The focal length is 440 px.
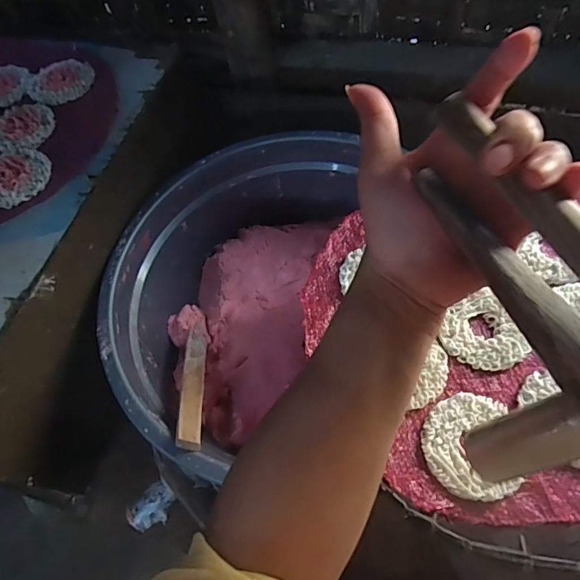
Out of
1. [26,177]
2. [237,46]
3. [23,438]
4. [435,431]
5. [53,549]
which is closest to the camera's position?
[435,431]

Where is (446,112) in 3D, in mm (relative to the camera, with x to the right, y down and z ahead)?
(74, -84, 206)

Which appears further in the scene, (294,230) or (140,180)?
(294,230)

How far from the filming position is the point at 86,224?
447 mm

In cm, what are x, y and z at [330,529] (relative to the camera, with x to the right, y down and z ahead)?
(2.1, 12.6, 22.9)

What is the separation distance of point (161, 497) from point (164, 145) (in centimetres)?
41.3

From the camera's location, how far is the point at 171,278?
0.570m

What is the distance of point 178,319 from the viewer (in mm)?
564

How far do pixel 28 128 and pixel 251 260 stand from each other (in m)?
0.301

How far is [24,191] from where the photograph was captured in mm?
451

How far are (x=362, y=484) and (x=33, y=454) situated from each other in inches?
14.11

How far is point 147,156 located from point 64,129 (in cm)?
10.0

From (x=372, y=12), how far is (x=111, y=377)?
626mm

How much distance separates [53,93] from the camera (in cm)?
52.5

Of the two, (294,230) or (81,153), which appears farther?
(294,230)

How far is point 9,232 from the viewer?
438mm

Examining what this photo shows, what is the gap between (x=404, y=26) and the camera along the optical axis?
0.659 metres

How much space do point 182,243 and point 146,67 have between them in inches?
8.56

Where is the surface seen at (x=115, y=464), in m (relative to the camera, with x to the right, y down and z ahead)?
(-0.226, 0.225, 0.565)

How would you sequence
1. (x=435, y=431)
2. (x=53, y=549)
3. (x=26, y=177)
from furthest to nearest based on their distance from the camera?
(x=53, y=549)
(x=26, y=177)
(x=435, y=431)

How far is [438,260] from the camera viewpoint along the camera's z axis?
229mm

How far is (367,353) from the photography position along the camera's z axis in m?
0.228

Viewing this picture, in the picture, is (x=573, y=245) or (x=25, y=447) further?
(x=25, y=447)
